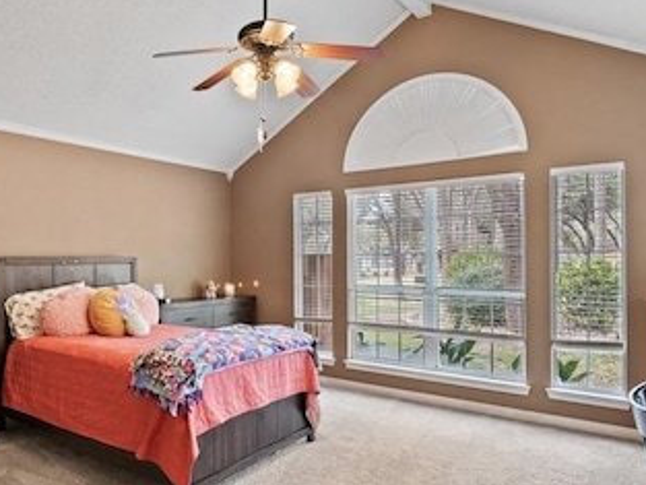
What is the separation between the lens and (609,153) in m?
4.80

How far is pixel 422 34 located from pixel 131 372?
4169mm

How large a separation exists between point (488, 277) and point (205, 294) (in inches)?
117

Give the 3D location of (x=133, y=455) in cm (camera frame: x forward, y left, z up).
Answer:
(304, 116, -130)

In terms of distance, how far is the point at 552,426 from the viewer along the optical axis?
4892mm

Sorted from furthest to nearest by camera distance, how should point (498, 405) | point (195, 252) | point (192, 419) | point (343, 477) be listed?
point (195, 252), point (498, 405), point (343, 477), point (192, 419)

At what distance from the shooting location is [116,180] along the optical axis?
5.17 meters

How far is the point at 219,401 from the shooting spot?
3128 millimetres

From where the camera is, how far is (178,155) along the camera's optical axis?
19.1 ft

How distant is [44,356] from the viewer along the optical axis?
3.53 m

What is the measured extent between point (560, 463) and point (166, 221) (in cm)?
411

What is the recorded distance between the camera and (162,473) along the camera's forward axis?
308 centimetres

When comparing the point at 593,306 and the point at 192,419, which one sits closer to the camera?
the point at 192,419

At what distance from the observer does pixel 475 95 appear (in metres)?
5.27

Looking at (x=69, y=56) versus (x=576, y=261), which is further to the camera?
(x=576, y=261)

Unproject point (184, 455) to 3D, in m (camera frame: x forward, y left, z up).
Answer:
(2.81, 0.77, -1.17)

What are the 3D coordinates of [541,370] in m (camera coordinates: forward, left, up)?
(5.01, -1.74, -1.10)

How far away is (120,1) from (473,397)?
4417 mm

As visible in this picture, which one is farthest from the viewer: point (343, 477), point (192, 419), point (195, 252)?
point (195, 252)

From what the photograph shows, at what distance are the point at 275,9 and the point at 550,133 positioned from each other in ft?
8.13

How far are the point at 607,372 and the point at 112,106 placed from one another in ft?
15.3

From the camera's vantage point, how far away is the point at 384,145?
571 cm

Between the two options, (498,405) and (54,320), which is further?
(498,405)
